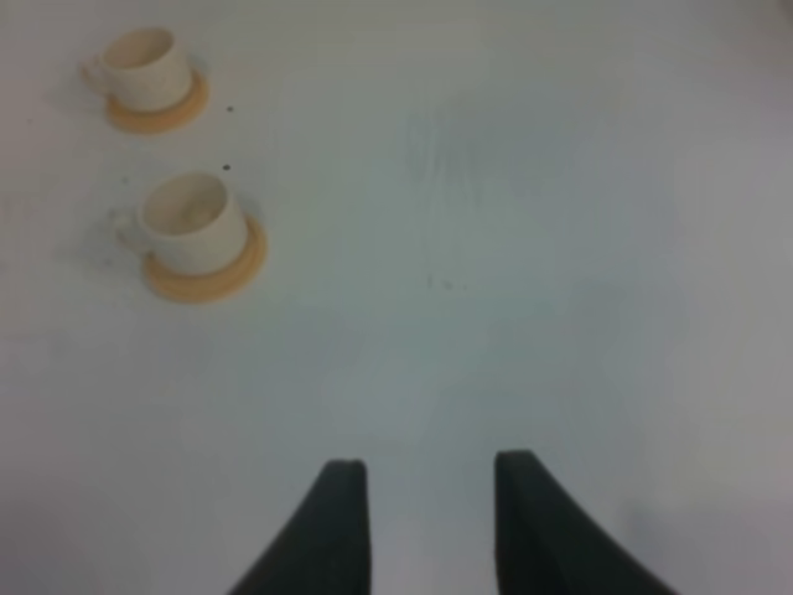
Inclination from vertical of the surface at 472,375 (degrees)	90
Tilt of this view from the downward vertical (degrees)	38
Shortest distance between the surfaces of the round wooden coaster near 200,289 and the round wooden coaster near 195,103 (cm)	12.8
